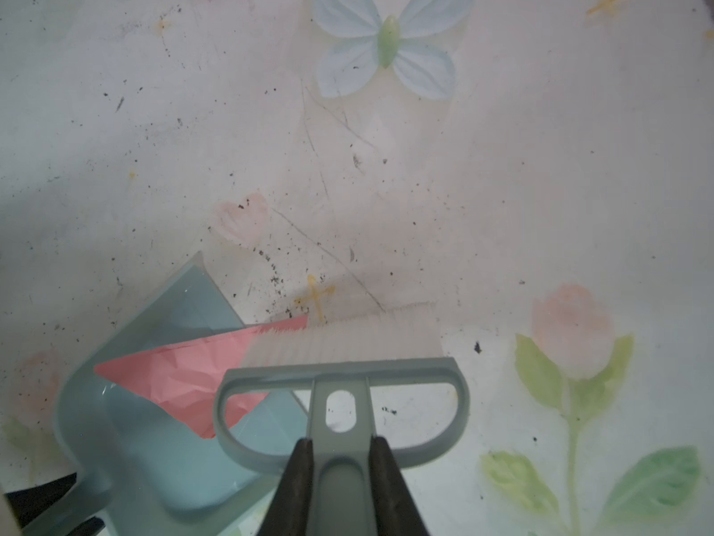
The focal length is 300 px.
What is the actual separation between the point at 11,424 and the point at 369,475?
26.8cm

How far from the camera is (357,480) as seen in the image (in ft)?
0.24

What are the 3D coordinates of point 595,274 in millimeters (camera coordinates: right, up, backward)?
(128, -4, -168)

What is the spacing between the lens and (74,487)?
150mm

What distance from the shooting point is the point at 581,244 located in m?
0.17

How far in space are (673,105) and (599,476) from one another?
0.19 meters

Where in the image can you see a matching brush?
(341, 371)

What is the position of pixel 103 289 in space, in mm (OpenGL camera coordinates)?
(-170, -14, -192)

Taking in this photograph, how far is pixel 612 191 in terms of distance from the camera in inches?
6.81

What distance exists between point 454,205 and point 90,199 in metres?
0.24

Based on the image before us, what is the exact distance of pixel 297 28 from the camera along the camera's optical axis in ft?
0.66

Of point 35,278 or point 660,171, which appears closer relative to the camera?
point 660,171

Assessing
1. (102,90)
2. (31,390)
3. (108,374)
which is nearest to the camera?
(108,374)

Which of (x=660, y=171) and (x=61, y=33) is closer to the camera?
(x=660, y=171)

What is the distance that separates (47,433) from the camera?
0.18 meters

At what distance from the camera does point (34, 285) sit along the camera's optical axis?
0.20m

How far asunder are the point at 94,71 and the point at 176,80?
0.07 meters

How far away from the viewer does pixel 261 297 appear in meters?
0.18
